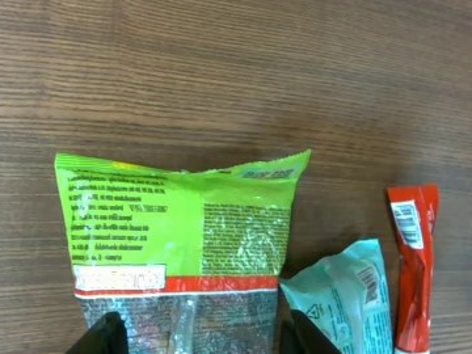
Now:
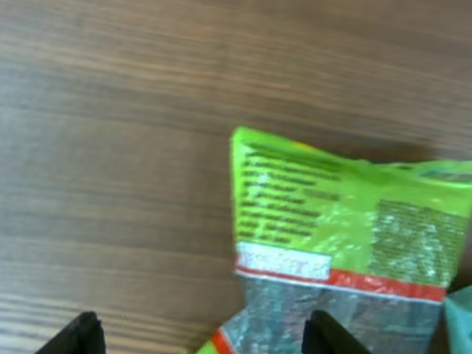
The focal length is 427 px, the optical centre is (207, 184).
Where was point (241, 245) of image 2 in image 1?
[76, 269]
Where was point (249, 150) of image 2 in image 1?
[71, 174]
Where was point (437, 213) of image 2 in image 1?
[259, 209]
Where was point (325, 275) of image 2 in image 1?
[162, 284]
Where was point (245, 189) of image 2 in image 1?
[73, 213]
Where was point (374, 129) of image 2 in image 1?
[199, 138]
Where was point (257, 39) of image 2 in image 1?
[72, 65]
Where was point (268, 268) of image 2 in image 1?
[103, 287]
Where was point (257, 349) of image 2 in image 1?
out of view
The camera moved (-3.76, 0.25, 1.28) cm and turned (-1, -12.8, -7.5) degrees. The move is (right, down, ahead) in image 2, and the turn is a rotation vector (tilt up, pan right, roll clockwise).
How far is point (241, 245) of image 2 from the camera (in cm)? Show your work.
In image 1: (76, 269)
Lens distortion: small
Without the rotation = (76, 269) rotated by (1, 12.8, 7.5) degrees = (166, 247)
Shift in x = 166 - 241 = -75 px
Pixels from centre = 166 - 207 = -41 px
Depth = (focal length * move right - pixels from centre * move ahead) / shift = (427 * (-3.76) - (-41) * 1.28) / (-75) = (-1605.52 - (-52.48)) / (-75) = -1553.04 / (-75) = 20.7 cm
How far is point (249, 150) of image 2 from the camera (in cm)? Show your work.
In image 1: (71, 174)
Lens distortion: small
Without the rotation = (71, 174) rotated by (1, 12.8, 7.5) degrees = (173, 156)
Shift in x = 173 - 249 = -76 px
Pixels from centre = 173 - 207 = -34 px
Depth = (focal length * move right - pixels from centre * move ahead) / shift = (427 * (-3.76) - (-34) * 1.28) / (-76) = (-1605.52 - (-43.52)) / (-76) = -1562 / (-76) = 20.6 cm
